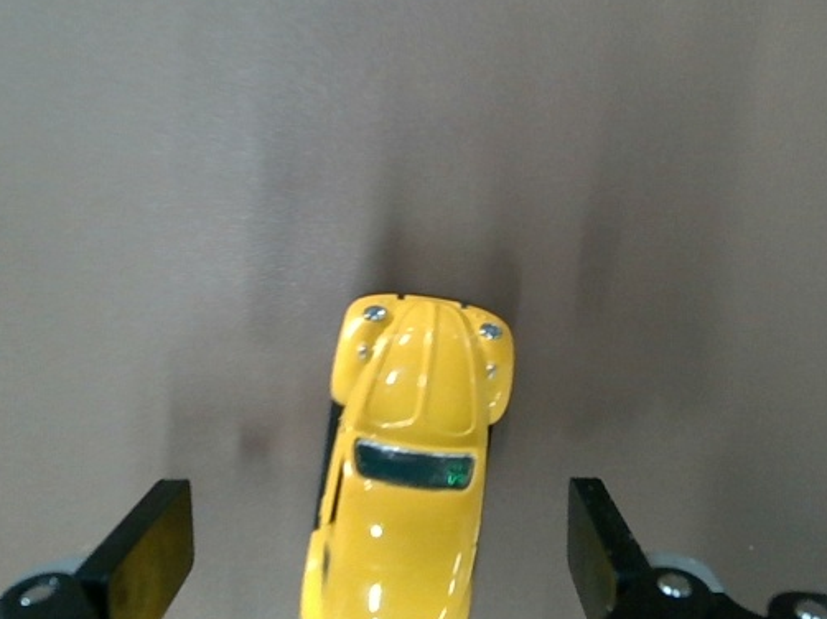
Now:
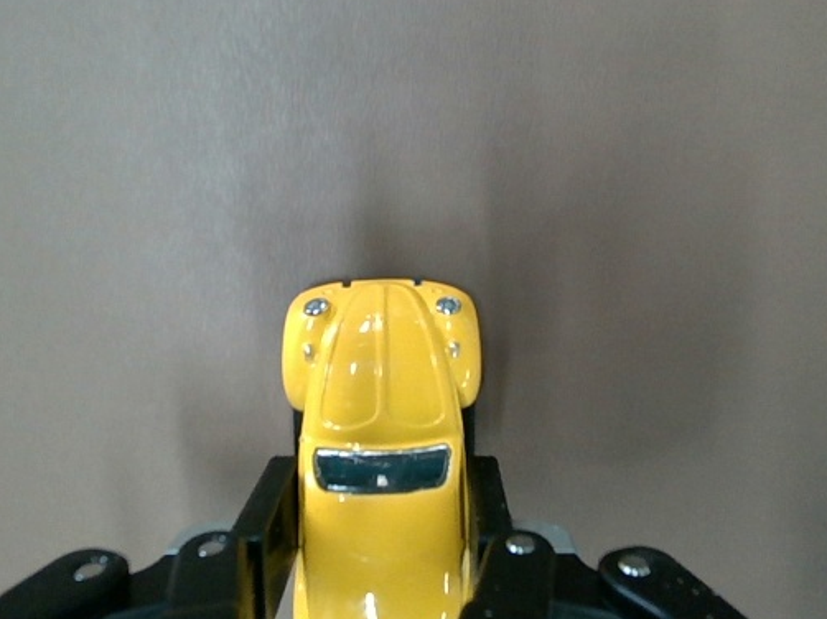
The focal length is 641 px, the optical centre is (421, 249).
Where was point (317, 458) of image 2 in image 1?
moved
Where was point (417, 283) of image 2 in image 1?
moved
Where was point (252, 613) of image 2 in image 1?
on the gripper
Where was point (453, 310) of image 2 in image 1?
moved
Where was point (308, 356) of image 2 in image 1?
moved
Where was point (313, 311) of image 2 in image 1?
moved
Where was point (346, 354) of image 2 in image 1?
moved
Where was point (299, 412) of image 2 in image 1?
moved
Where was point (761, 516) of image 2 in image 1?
out of view
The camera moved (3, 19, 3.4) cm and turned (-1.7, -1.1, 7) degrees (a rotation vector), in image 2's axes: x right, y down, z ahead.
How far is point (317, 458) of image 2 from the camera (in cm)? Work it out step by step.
In image 1: it moved, so can't triangulate
Depth by eye ≈ 13.5 cm
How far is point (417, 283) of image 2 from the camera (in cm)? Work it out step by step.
In image 1: it moved, so can't triangulate
Depth by eye ≈ 15.3 cm
